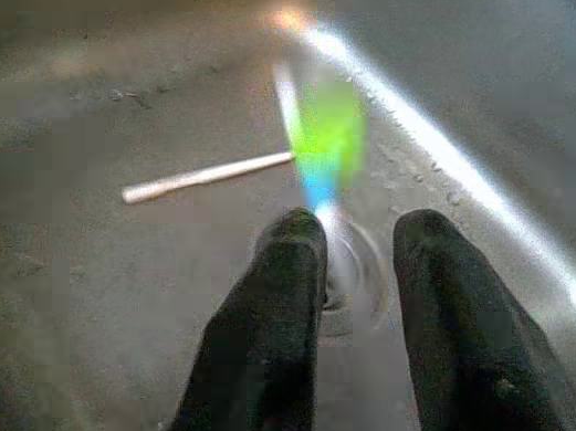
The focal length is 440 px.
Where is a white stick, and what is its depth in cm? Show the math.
Location: (138, 193)
Opposite edges: (122, 197), (292, 155)
Apparent size = sqrt((292 - 122)^2 + (197 - 155)^2) = 175 px
Physical size ≈ 10.9 cm
Distance = focal length * physical size / apparent size = 440 * 10.9 / 175 = 27.4 cm
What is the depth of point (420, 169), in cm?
33.2
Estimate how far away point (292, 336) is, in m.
0.061
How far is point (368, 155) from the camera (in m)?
0.324
